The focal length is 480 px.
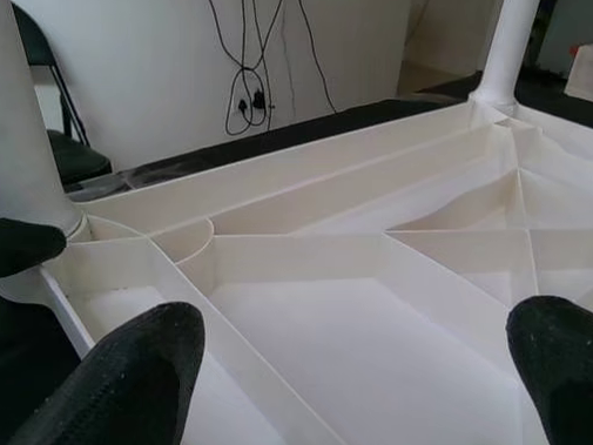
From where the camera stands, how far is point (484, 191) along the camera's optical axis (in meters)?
0.310

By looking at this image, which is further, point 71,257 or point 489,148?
point 489,148

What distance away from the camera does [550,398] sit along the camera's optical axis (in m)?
0.082

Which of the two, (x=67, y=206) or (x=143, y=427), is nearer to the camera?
(x=143, y=427)

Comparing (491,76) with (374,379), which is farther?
(491,76)

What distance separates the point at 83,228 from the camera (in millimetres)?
231

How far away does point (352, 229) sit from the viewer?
26.8 centimetres

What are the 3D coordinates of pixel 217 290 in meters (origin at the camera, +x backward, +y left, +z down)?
(-0.217, 0.036, 0.031)

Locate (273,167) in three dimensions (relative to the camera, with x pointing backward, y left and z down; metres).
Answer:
(-0.287, 0.014, -0.033)

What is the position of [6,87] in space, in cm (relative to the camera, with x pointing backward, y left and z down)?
(-21.1, 12.6, -5.9)

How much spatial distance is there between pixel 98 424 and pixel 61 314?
14.7 cm

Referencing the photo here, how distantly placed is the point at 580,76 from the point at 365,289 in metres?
1.051

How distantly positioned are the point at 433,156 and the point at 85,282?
0.266m

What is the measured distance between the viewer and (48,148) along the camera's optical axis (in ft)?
0.768

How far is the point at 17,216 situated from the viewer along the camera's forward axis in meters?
0.227

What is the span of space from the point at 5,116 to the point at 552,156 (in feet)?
1.251

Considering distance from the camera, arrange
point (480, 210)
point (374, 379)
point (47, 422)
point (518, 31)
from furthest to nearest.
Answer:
point (518, 31) → point (480, 210) → point (374, 379) → point (47, 422)

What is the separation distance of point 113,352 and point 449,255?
19.3cm

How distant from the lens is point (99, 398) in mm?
66

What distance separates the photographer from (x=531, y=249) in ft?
0.760

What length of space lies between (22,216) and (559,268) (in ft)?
0.873

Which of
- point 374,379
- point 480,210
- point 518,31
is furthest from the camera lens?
point 518,31

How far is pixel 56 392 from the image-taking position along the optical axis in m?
0.068
